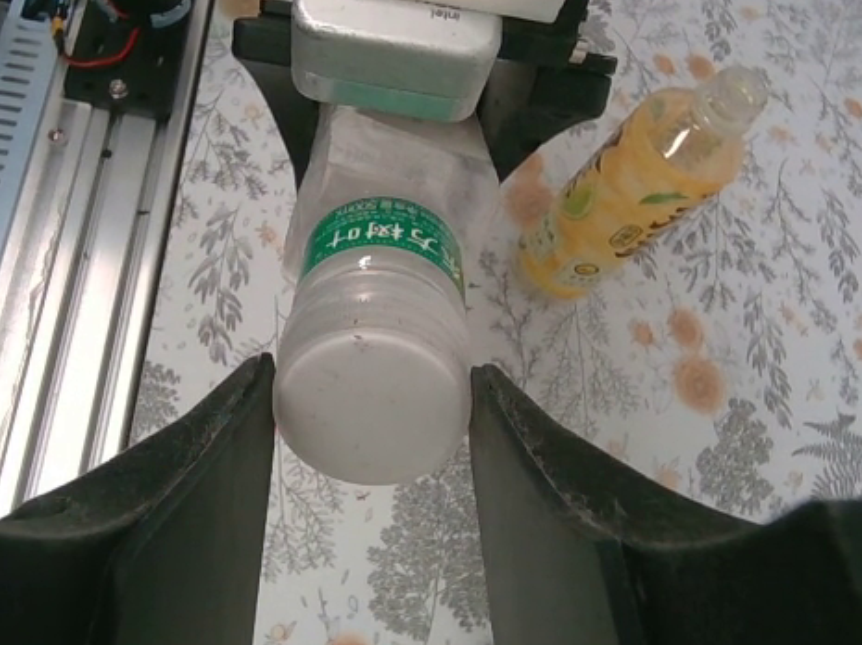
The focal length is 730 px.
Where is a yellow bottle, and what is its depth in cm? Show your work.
Pixel: (638, 186)
Edge pixels: (608, 139), (684, 215)
Apparent size = √((684 - 608)² + (215 - 139)²) = 107 px
Actual size ≈ 5.7 cm
Depth = focal length × actual size / apparent size = 730 × 5.7 / 107 = 38.9 cm
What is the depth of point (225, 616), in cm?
9.9
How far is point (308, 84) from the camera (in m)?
0.160
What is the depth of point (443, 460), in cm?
14.5
